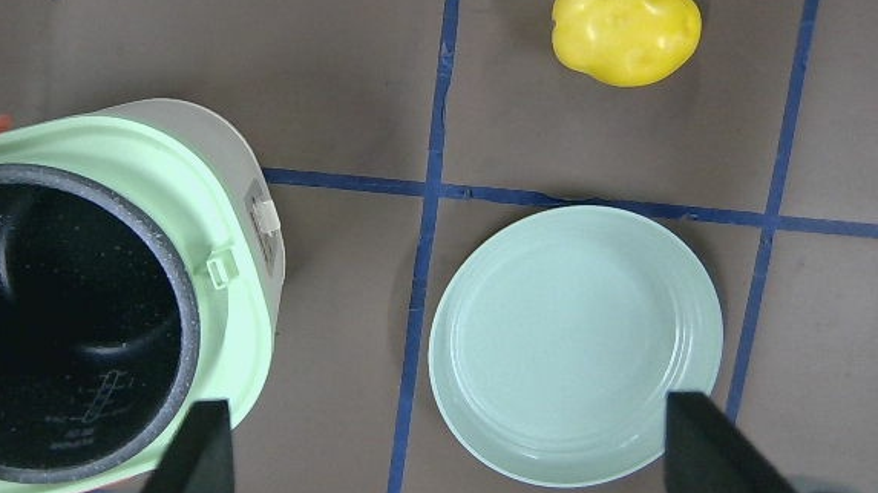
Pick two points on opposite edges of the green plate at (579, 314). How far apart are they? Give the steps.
True span ≈ 20.1 cm
Opposite edges: (483, 460), (663, 228)
Span in the image = √((663 − 483)² + (460 − 228)²) = 294 px
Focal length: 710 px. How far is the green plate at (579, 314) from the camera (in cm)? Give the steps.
Distance = focal length × true span / span in the image = 710 × 20.1 / 294 = 48.5 cm
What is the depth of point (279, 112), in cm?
46.0
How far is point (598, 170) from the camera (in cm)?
48.0
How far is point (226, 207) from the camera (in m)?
0.302
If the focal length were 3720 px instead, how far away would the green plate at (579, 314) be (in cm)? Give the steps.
Distance = focal length × true span / span in the image = 3720 × 20.1 / 294 = 254.3 cm
